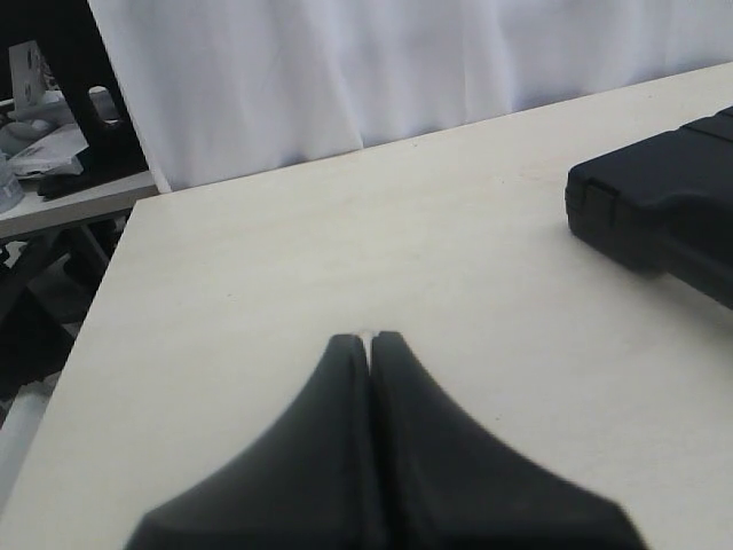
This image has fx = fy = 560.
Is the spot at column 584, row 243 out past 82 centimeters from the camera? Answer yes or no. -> No.
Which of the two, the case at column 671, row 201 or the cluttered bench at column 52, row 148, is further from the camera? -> The cluttered bench.
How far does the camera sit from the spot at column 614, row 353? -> 34.3 centimeters.
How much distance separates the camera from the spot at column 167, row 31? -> 55.5 centimeters.
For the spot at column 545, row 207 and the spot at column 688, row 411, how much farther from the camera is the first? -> 18.9 centimeters.
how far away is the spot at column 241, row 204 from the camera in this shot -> 60.2 centimeters.
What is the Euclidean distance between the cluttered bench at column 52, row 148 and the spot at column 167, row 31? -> 32.1 centimeters.
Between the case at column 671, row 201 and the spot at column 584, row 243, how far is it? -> 8.9 centimeters.
